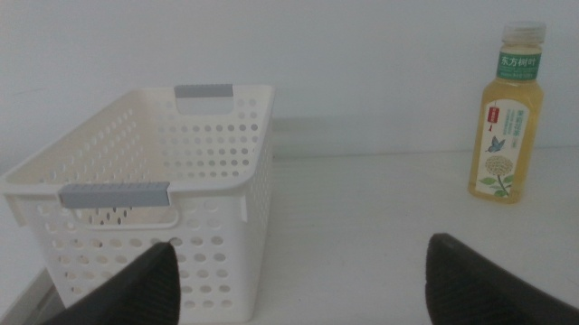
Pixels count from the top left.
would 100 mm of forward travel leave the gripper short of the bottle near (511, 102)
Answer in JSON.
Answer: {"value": true}
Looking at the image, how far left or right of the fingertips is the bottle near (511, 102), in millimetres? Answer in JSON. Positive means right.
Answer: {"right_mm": 238}
